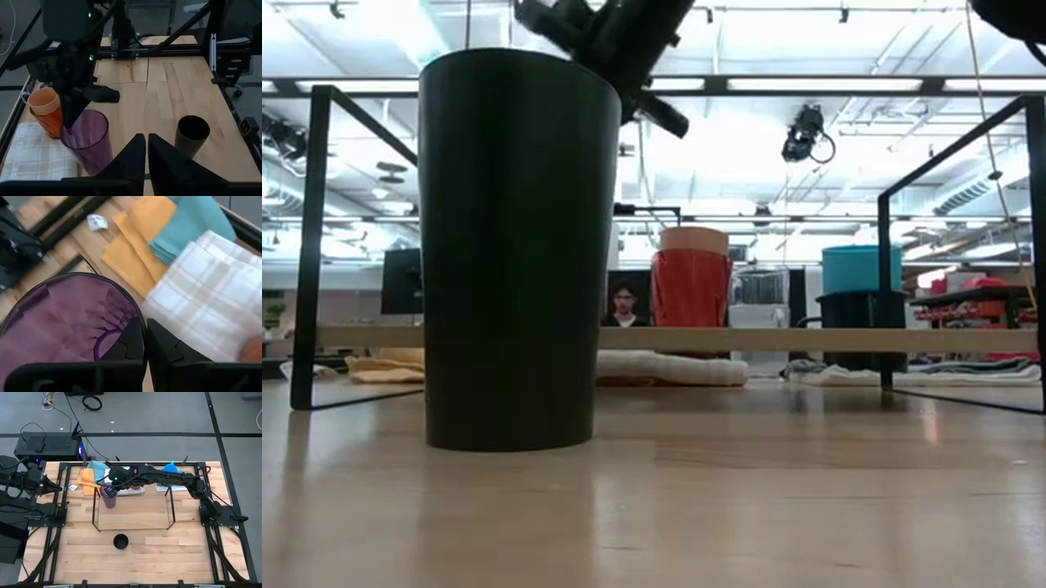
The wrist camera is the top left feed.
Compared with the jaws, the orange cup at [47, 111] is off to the left.
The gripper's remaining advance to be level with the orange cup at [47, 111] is 361 millimeters.
